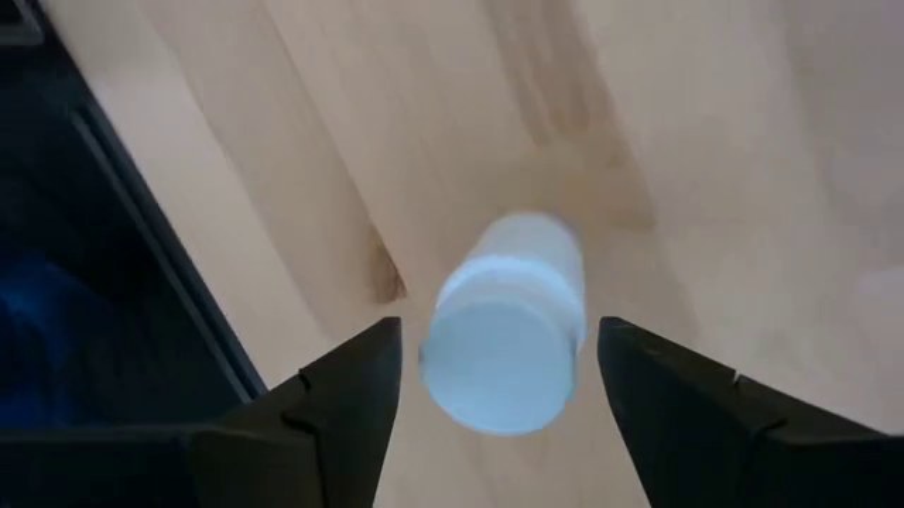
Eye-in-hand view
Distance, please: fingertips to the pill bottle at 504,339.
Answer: 0.5 in
